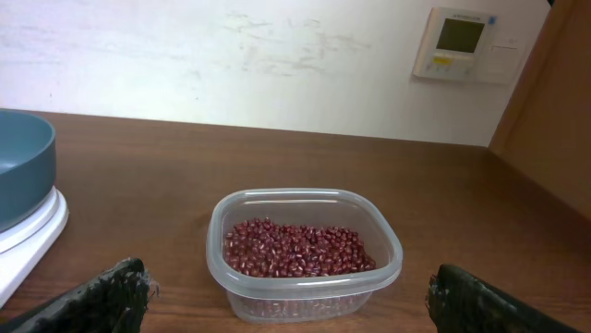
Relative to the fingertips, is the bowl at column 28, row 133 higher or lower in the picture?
Higher.
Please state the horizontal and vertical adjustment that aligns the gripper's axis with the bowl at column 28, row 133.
0.284 meters to the left / 0.029 meters down.
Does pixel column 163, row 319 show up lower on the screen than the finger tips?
Yes.
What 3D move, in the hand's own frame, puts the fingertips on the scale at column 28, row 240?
0.243 meters to the left / 0.103 meters down / 0.145 meters forward.
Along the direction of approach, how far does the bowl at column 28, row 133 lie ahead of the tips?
0.228 meters.
